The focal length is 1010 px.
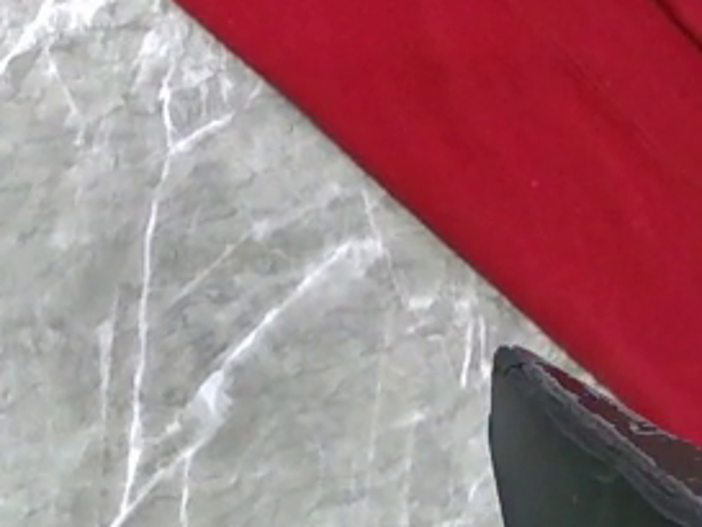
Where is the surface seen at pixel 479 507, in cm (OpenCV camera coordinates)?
(4.8, 9.2, 38.6)

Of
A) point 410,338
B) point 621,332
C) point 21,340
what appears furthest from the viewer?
point 621,332

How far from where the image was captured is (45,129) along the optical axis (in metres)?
0.36

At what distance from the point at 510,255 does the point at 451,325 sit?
39mm

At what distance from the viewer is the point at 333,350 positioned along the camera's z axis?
0.38 meters

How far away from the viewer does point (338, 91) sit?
1.327ft

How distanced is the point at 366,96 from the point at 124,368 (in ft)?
0.48

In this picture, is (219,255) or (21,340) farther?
(219,255)

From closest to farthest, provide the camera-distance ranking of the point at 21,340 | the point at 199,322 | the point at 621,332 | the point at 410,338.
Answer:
1. the point at 21,340
2. the point at 199,322
3. the point at 410,338
4. the point at 621,332

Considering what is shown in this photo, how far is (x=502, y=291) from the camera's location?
1.349 ft

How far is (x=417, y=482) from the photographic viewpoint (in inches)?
14.95

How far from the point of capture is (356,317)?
1.273 feet

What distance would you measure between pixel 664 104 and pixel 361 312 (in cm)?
17.8

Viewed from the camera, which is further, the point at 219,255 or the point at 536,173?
the point at 536,173

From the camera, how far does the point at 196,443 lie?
1.160 feet

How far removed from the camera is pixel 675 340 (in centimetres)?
43.3

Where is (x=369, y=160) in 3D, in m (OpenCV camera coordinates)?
(0.006, -0.041, 0.403)

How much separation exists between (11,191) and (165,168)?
0.06m

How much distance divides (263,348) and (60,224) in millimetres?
87

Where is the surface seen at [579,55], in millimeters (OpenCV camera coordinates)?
(100, -92, 452)

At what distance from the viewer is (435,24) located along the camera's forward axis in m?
0.43

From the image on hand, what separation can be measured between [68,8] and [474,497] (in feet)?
0.80

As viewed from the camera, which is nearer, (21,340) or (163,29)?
(21,340)
